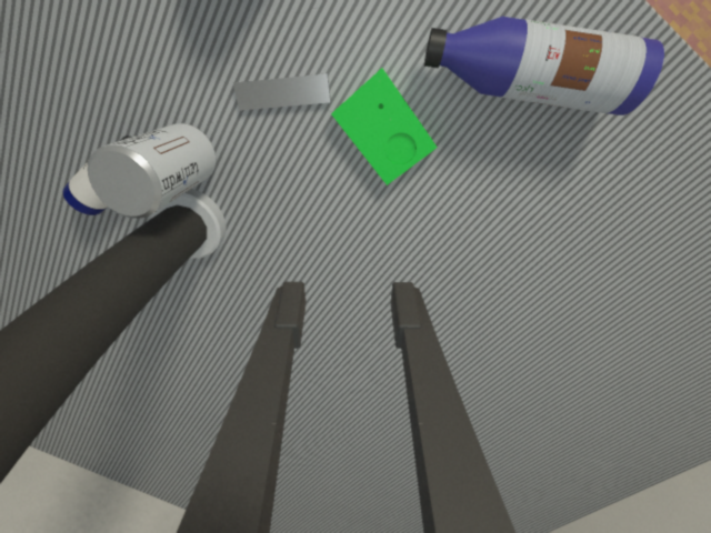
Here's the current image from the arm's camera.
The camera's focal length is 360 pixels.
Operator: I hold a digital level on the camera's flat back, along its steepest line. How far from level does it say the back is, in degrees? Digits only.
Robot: 30
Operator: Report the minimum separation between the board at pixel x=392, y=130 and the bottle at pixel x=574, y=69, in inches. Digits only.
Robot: 1.3
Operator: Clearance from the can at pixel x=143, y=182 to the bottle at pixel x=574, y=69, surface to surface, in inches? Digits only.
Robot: 9.5
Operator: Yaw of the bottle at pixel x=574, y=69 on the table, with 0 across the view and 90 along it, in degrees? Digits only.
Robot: 8
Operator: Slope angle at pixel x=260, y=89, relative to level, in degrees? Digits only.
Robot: 0
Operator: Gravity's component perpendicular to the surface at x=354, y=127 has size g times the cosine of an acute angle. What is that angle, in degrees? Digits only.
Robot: 0
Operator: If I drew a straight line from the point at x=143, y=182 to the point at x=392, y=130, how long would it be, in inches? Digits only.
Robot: 9.4
